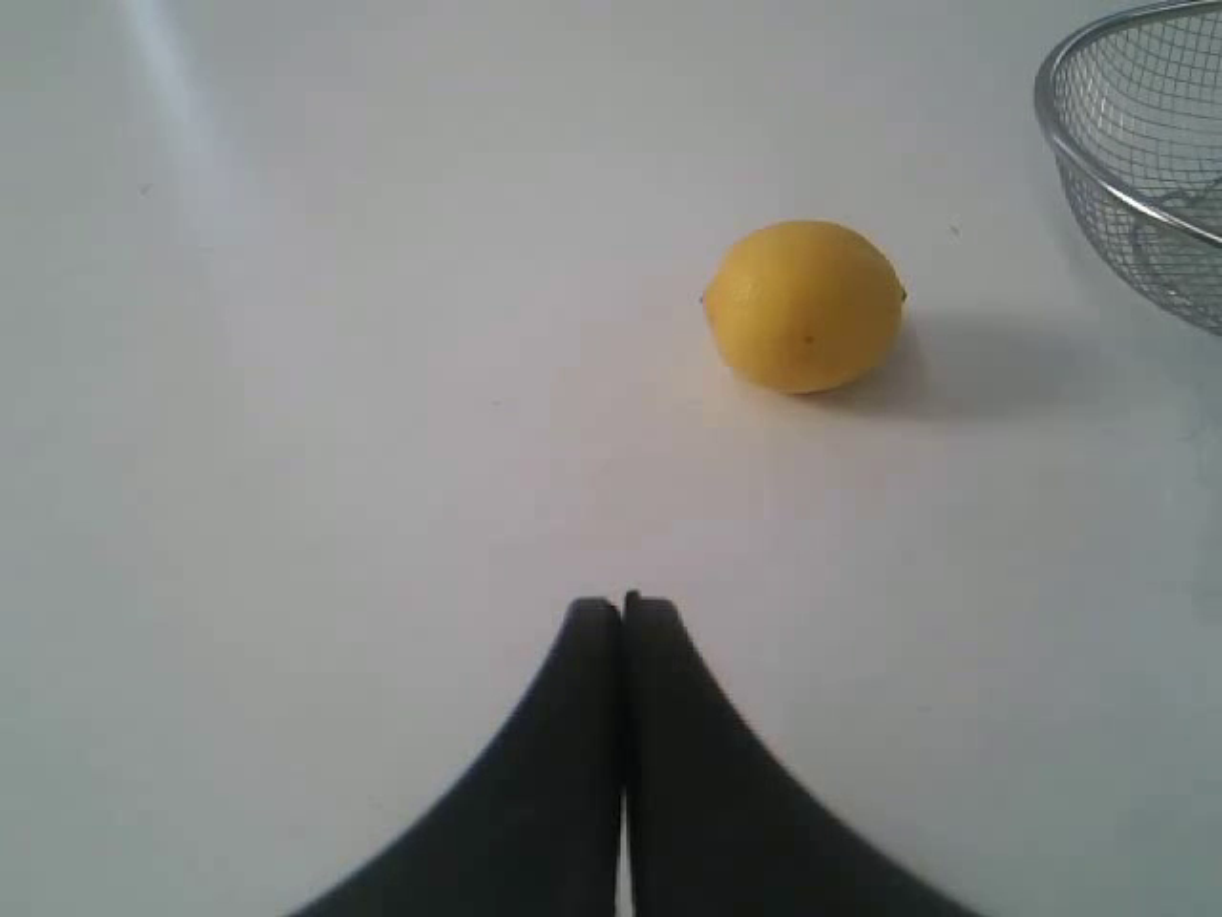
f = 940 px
To grasp the lemon seen at (x=802, y=308), what opening width is needed in m?
Answer:
0.060 m
